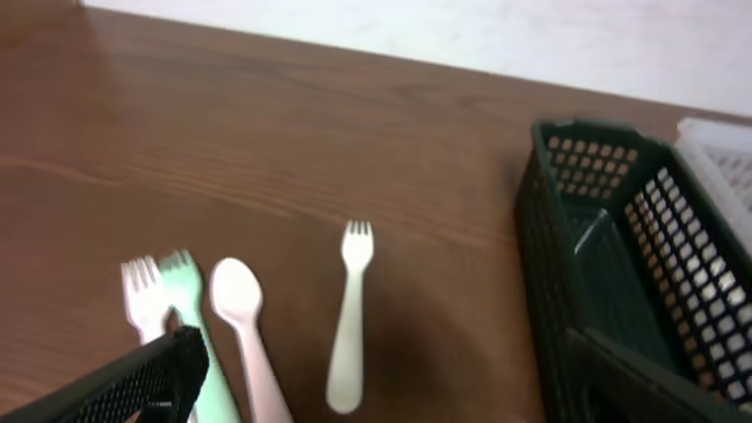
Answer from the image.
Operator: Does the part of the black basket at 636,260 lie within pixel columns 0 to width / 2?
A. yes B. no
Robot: B
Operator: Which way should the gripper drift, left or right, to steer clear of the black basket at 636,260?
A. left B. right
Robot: A
